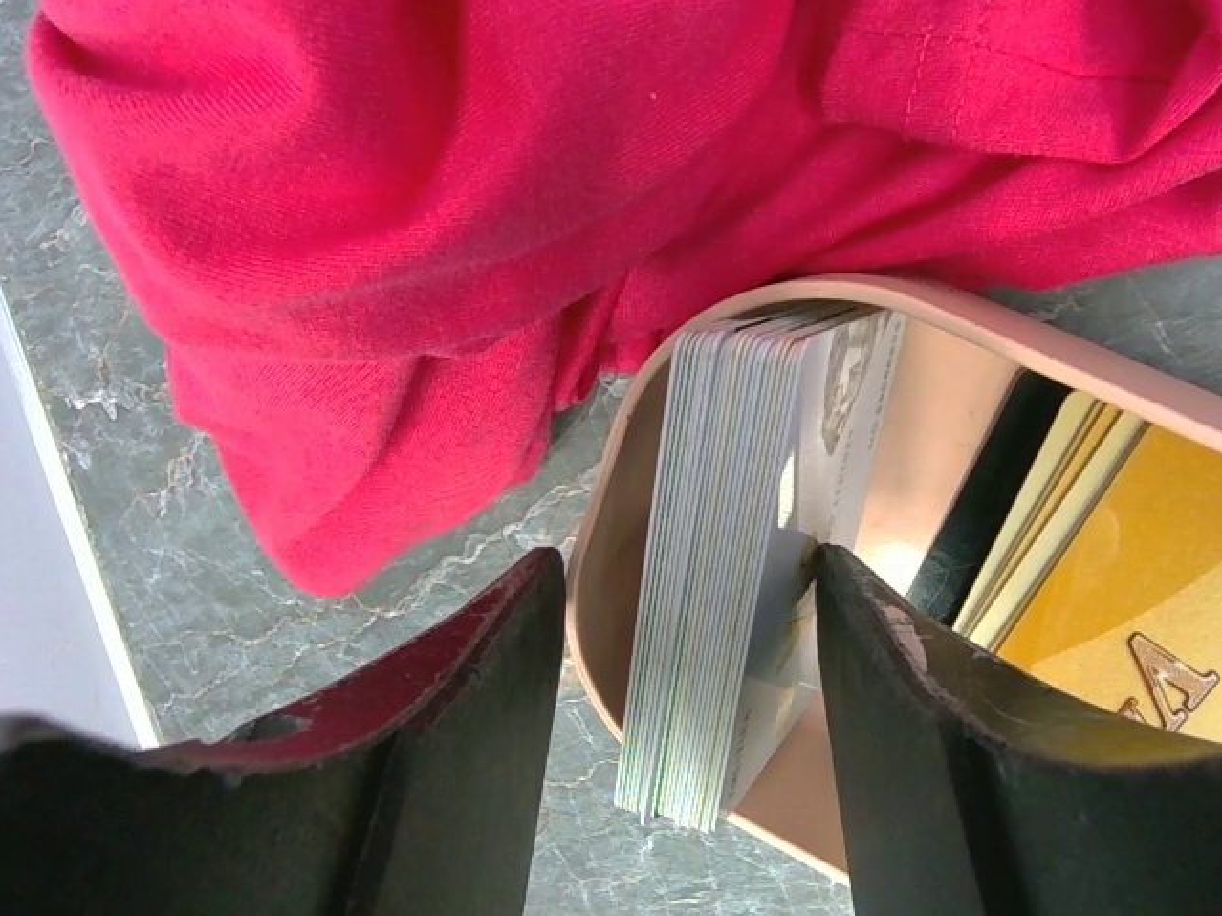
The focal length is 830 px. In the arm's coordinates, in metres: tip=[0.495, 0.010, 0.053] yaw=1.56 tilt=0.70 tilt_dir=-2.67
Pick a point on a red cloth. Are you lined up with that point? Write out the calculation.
Red cloth: at (429, 194)
Where the gripper would land if lowered straight down: (687, 563)
Error right in the picture ≈ -0.009 m
Error up in the picture ≈ 0.062 m
Picture right, in the arm's axes = (cos(yaw), sin(yaw)) = (cos(1.56), sin(1.56)) = (0.011, 1.000)
Picture up, in the arm's axes = (-sin(yaw), cos(yaw)) = (-1.000, 0.011)
Move = error right × picture right + error up × picture up = -0.009 × (0.011, 1.000) + 0.062 × (-1.000, 0.011) = (-0.062, -0.008) m
Target = tip + move = (0.495, 0.010) + (-0.062, -0.008) = (0.433, 0.002) m
Distance to move = √((-0.062)² + (-0.008)²) = 0.063 m
Lined up (within 0.02 m)? 0.063 ≥ 0.02, so no
